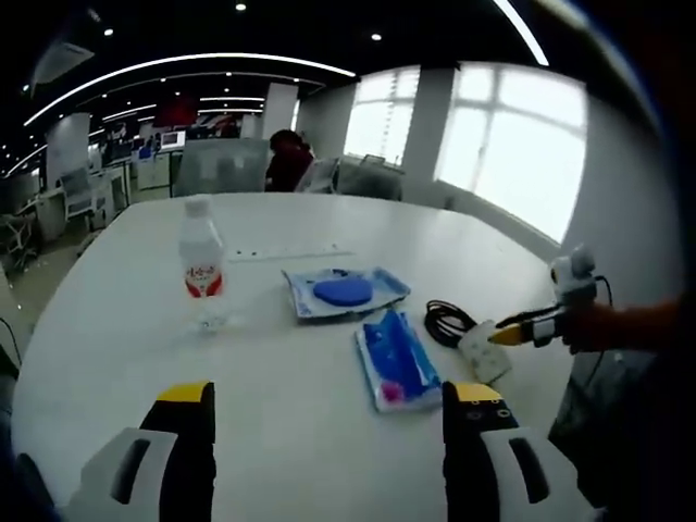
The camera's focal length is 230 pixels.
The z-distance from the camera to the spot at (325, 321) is 33.6 cm.
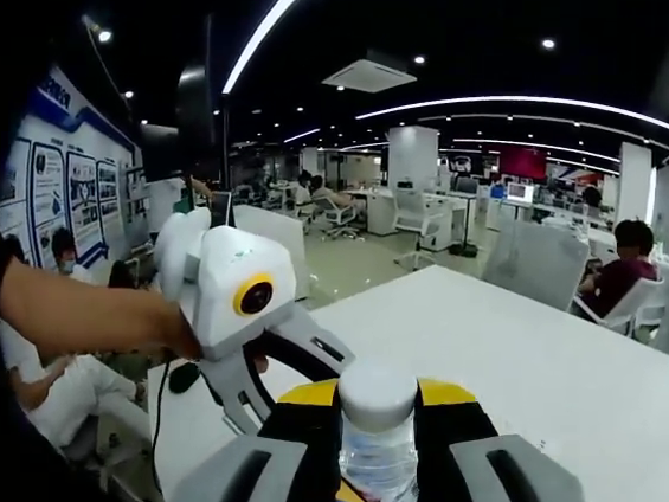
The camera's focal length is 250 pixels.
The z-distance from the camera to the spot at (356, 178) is 524.8 cm.
